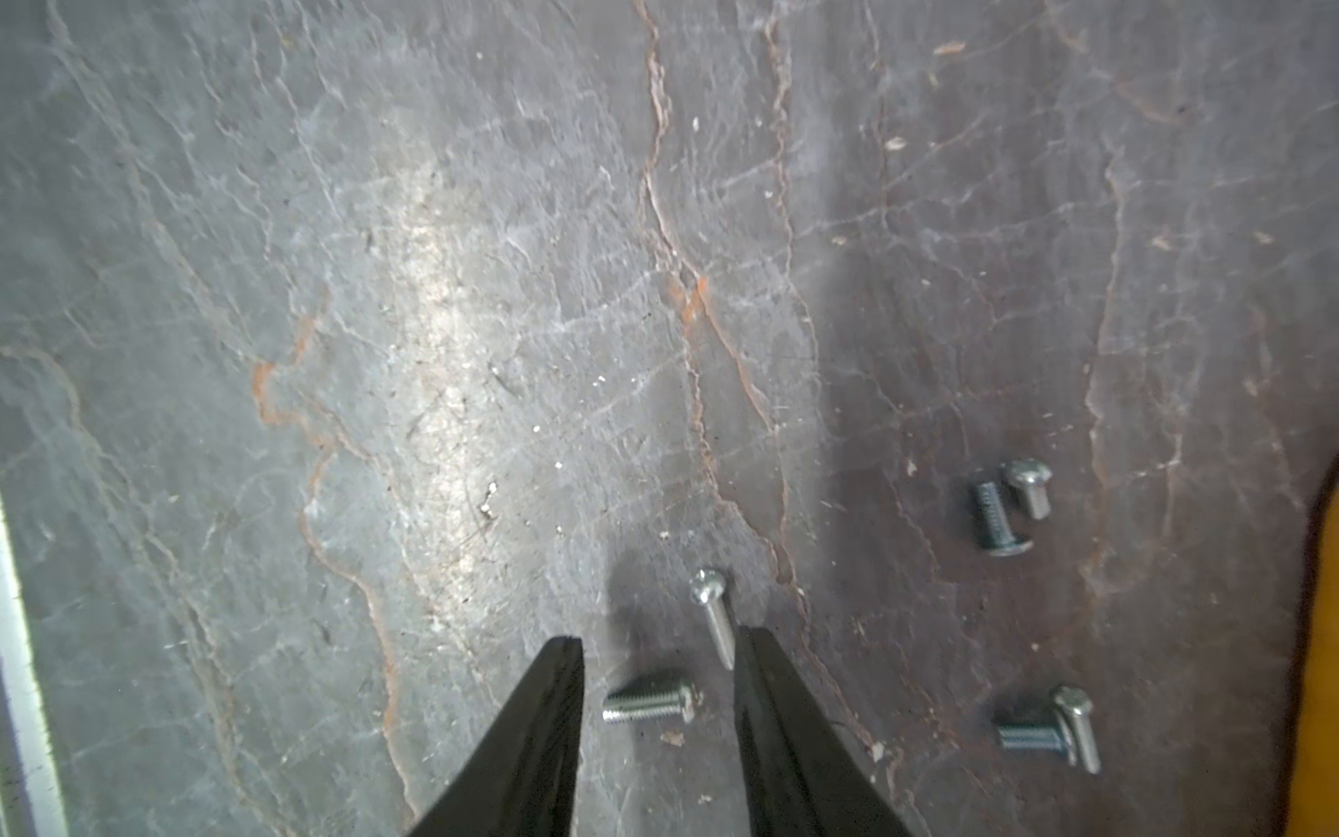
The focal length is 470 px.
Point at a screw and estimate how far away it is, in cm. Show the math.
Pixel: (708, 582)
Edges: (706, 568), (721, 660)
Apparent size = √((721 − 706)² + (660 − 568)²) = 93 px
Physical size ≈ 2.3 cm
Distance from the camera = focal length × physical size ÷ apparent size = 470 × 2.3 ÷ 93 = 11.6 cm
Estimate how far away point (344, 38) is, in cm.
10.0
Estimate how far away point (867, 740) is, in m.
0.124
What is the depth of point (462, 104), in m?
0.103
